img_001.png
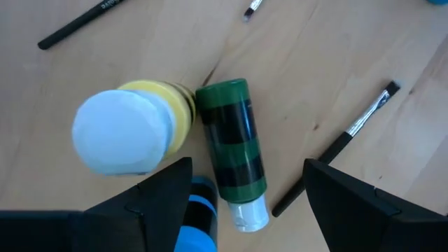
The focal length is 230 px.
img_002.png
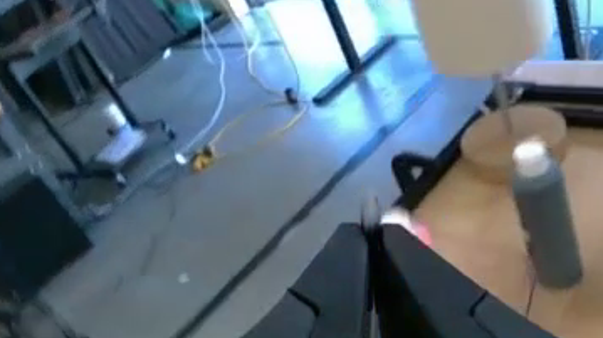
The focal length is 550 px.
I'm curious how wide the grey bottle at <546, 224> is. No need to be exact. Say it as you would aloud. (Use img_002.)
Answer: Five centimetres
